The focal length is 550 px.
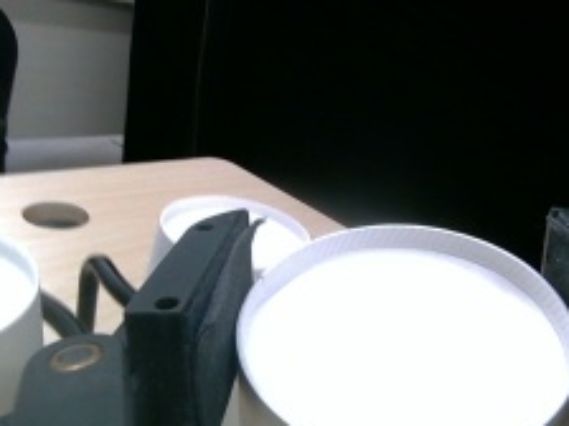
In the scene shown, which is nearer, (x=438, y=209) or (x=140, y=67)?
(x=438, y=209)

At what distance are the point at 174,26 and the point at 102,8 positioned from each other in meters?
0.292

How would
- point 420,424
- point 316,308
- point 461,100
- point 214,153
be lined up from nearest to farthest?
1. point 420,424
2. point 316,308
3. point 461,100
4. point 214,153

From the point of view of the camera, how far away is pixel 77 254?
1.412ft

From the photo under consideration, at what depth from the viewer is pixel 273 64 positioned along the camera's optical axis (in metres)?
1.464

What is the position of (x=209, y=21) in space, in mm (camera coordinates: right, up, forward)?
(-194, 510, 1501)

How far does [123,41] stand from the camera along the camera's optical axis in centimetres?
171.2

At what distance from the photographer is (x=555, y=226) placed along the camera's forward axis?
0.316 ft

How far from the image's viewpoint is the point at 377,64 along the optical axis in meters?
1.251

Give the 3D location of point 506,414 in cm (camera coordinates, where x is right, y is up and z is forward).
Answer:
(3.1, -2.8, 7.3)

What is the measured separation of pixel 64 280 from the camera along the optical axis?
398mm

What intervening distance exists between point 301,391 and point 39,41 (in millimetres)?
1676

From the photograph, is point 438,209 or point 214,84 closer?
point 438,209

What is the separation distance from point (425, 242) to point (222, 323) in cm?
4.6

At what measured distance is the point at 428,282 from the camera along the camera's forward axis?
97 millimetres

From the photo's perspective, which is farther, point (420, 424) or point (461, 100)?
point (461, 100)

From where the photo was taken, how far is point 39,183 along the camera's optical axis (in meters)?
0.524

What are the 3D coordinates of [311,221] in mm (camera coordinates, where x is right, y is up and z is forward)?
(30, -10, 582)

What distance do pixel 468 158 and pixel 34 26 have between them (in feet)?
3.838

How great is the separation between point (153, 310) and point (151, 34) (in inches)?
58.47

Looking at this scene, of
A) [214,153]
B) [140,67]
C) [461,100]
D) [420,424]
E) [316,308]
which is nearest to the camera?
[420,424]

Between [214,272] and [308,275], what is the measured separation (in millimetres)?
24

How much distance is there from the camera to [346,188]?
136.3cm
